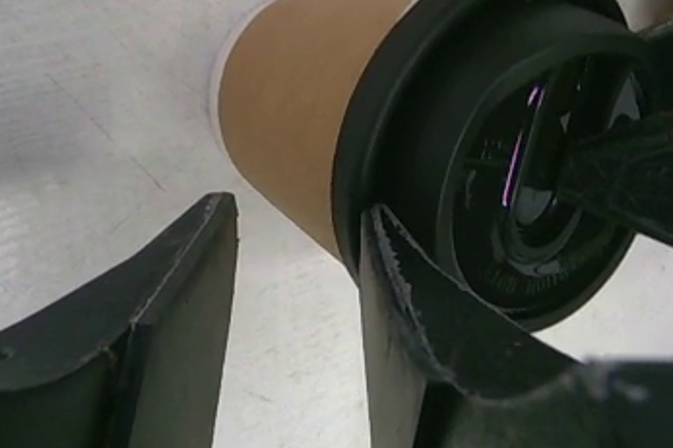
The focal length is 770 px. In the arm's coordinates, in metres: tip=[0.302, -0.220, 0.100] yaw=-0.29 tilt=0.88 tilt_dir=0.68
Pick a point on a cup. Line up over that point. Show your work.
Cup: pixel (295, 101)
Where the gripper would land: (140, 139)
Error right in the image ≈ 0.017 m
Error up in the image ≈ 0.018 m
Image right, in the arm's axes = (cos(yaw), sin(yaw)) = (cos(-0.29), sin(-0.29)) = (0.958, -0.286)
Image up, in the arm's axes = (-sin(yaw), cos(yaw)) = (0.286, 0.958)
Move = error right × image right + error up × image up = 0.017 × (0.958, -0.286) + 0.018 × (0.286, 0.958) = (0.021, 0.012) m
New position = tip + move = (0.302, -0.220) + (0.021, 0.012) = (0.323, -0.208) m
Distance to move = √(0.021² + 0.012²) = 0.024 m
Lined up already (within 0.02 m)? 0.024 ≥ 0.02, so no
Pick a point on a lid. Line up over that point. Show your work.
Lid: pixel (509, 160)
Where the gripper would land: (140, 139)
Error right in the image ≈ 0.040 m
Error up in the image ≈ 0.010 m (measured parallel to the ground, though from here the point appears below the landing spot)
Image right, in the arm's axes = (cos(yaw), sin(yaw)) = (cos(-0.29), sin(-0.29)) = (0.958, -0.286)
Image up, in the arm's axes = (-sin(yaw), cos(yaw)) = (0.286, 0.958)
Move = error right × image right + error up × image up = 0.040 × (0.958, -0.286) + 0.010 × (0.286, 0.958) = (0.041, -0.002) m
New position = tip + move = (0.302, -0.220) + (0.041, -0.002) = (0.343, -0.222) m
Distance to move = √(0.041² + (-0.002)²) = 0.041 m
Lined up already (within 0.02 m)? 0.041 ≥ 0.02, so no
